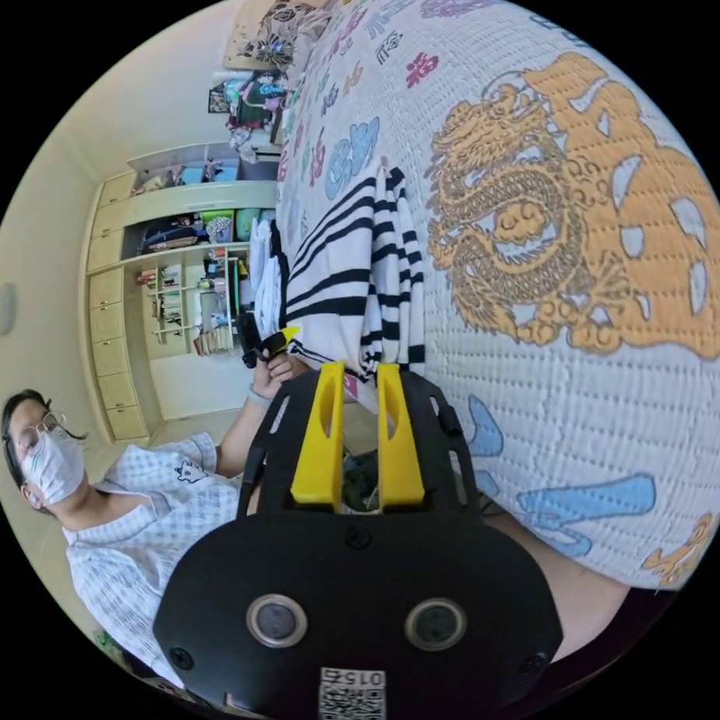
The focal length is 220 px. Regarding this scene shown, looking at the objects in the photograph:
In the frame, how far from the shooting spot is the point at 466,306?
143mm

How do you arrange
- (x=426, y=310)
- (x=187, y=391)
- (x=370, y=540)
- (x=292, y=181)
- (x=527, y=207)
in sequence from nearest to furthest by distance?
1. (x=370, y=540)
2. (x=527, y=207)
3. (x=426, y=310)
4. (x=292, y=181)
5. (x=187, y=391)

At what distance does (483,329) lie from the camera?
132 mm

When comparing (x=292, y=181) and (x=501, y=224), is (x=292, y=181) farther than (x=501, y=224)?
Yes

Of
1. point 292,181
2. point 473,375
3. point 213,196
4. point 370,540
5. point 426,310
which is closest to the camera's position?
point 370,540

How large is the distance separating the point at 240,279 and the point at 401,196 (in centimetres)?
324.2

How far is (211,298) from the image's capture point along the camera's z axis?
2.592 m

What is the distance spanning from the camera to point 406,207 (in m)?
0.177

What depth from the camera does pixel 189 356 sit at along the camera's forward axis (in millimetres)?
2518

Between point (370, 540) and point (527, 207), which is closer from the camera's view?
point (370, 540)

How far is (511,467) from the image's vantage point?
4.36 inches

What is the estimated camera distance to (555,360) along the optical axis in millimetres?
90

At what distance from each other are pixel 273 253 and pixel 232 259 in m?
2.303

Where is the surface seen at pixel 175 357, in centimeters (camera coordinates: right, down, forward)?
(-258.1, -6.3, 243.4)

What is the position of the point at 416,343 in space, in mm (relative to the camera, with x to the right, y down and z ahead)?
(50, -15, 189)

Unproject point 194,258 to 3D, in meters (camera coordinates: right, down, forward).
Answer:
(-2.285, -1.426, 2.365)

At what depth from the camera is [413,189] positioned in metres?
0.166

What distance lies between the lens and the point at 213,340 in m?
2.544

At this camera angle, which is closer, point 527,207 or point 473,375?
point 527,207

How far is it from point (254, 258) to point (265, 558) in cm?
121.0

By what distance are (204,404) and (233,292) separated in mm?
1641

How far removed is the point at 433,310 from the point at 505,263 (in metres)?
0.071

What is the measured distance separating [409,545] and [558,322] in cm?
12.4
